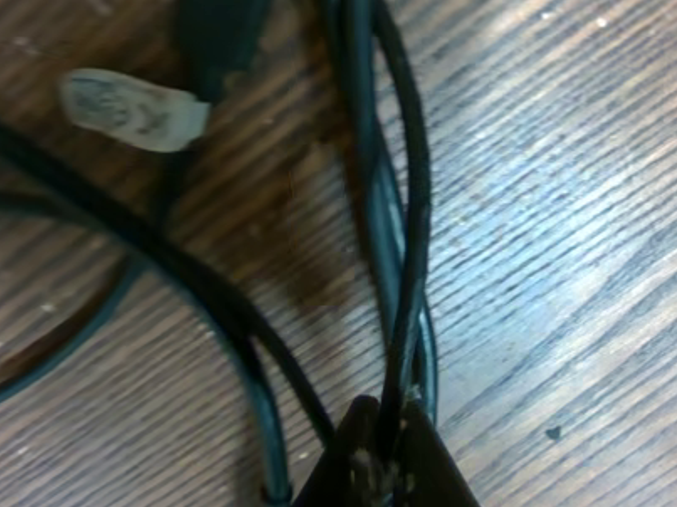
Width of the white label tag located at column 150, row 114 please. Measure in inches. 0.4 inches
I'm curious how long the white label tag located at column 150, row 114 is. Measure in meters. 0.022 meters
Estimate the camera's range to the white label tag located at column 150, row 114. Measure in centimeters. 8.7 centimeters
